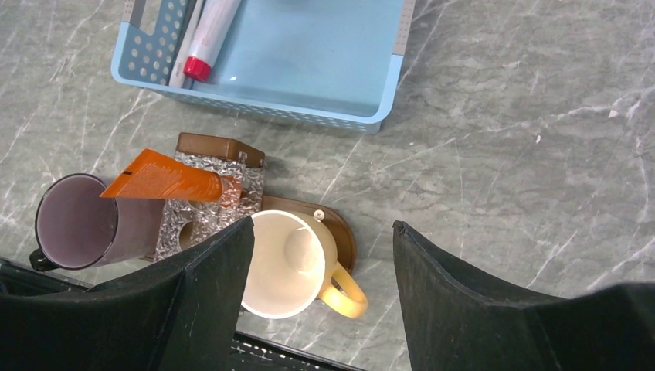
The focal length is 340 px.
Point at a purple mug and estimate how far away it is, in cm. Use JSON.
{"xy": [96, 231], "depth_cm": 36.2}
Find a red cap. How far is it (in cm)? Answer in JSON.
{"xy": [196, 69], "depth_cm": 39.3}
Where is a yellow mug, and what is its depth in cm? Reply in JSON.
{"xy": [294, 264], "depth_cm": 34.5}
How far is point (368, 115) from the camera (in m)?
0.377
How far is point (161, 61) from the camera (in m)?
0.399
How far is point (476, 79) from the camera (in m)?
0.363
